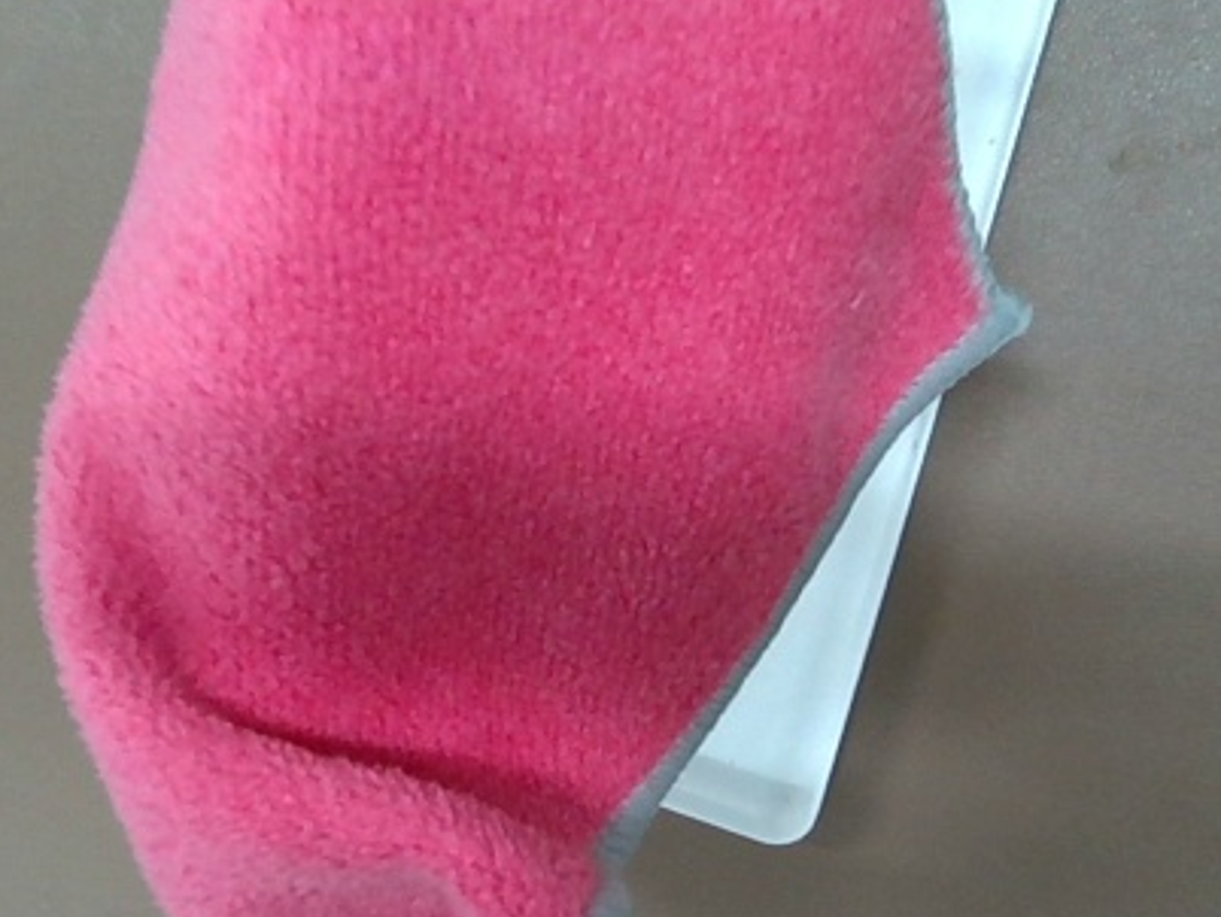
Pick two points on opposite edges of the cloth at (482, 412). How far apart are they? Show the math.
Actual span ~ 9.6 cm
Edges: (88, 304), (844, 512)
Span in pixels = sqrt((844 - 88)**2 + (512 - 304)**2) = 784 px
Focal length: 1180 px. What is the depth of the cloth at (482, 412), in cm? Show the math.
Depth = focal length * actual span / span in pixels = 1180 * 9.6 / 784 = 14.4 cm
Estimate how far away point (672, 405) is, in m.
0.14
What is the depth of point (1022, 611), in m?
0.25
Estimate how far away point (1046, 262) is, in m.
0.23
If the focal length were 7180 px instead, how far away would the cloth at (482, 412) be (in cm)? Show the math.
Depth = focal length * actual span / span in pixels = 7180 * 9.6 / 784 = 87.9 cm
